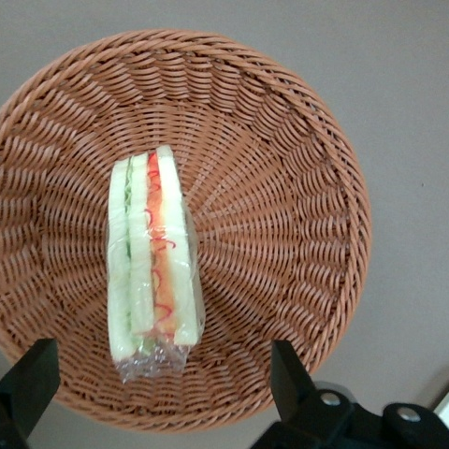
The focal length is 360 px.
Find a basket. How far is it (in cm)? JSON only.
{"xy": [285, 168], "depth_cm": 29.3}
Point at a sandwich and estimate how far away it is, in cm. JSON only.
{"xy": [152, 257], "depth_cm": 20.9}
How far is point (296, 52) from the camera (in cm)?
29.4
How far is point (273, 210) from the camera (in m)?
0.295
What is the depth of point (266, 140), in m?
0.293
